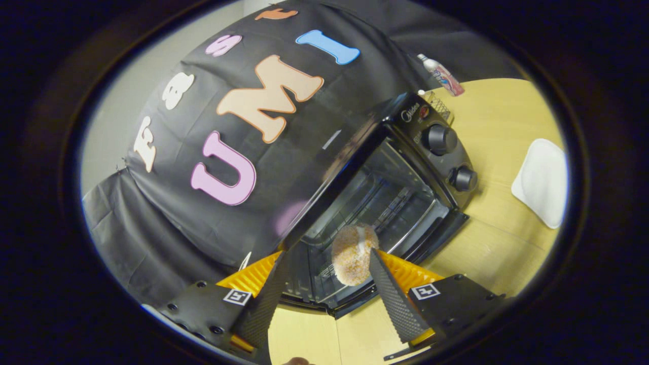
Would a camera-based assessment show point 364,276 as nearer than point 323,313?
Yes

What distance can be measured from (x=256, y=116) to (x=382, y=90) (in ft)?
1.74

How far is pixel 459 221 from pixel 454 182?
6.2 cm

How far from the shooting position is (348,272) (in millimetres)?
156

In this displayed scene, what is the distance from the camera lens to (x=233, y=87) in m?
0.48

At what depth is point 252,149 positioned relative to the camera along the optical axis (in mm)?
587

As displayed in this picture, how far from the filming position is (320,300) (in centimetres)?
19.8

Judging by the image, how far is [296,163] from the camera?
630mm

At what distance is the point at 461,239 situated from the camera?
0.17 m

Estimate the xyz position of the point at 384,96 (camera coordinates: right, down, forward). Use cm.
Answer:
(23.5, -45.0, 57.1)

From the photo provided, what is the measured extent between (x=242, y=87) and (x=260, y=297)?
748 millimetres

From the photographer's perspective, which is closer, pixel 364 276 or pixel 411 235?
pixel 364 276

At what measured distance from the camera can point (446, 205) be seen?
17.1 cm

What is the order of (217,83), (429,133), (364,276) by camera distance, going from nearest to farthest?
1. (429,133)
2. (364,276)
3. (217,83)

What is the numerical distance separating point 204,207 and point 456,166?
0.90 metres

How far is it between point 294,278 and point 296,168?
0.49m

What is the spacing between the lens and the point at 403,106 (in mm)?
119

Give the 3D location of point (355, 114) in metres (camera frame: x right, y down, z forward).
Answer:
(0.107, -0.337, 0.589)

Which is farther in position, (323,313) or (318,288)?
(318,288)

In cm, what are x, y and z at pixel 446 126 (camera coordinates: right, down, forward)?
(12.3, -7.4, 12.9)

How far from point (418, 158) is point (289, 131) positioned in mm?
544

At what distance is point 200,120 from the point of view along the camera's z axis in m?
0.51

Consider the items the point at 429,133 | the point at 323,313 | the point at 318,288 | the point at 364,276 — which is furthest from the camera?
the point at 318,288
